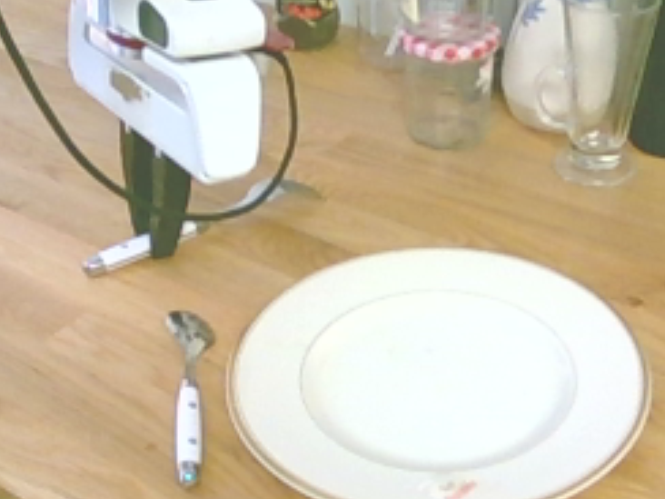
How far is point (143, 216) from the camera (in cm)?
77.8
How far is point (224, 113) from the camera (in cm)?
65.0
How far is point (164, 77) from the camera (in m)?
0.68
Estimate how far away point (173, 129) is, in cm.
68.1
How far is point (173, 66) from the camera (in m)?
0.64
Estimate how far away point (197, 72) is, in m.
0.64
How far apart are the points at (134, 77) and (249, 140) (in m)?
0.10
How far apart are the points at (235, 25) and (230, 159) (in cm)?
8.0
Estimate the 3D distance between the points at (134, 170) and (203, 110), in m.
0.14
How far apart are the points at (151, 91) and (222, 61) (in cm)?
6.7
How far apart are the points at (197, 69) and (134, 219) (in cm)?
17.7
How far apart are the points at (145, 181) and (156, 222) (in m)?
0.03
